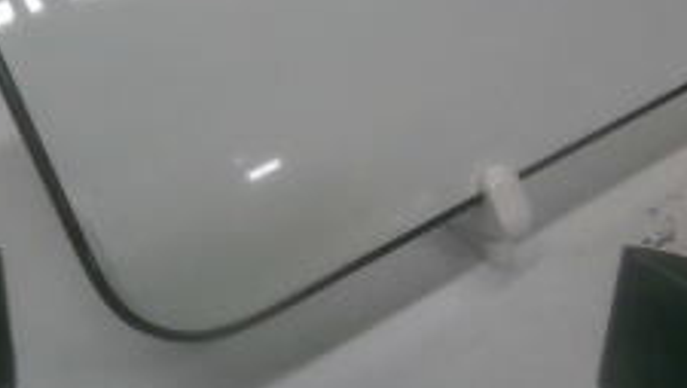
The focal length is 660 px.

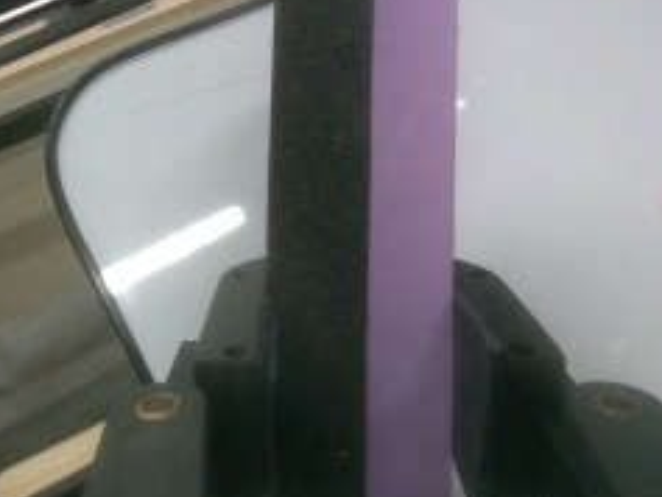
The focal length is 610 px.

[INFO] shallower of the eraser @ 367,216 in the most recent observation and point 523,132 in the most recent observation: the eraser @ 367,216 in the most recent observation
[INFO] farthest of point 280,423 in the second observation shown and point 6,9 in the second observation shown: point 6,9 in the second observation shown
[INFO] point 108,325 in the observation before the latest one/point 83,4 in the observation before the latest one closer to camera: point 83,4 in the observation before the latest one
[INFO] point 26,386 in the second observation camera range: 64.3 inches
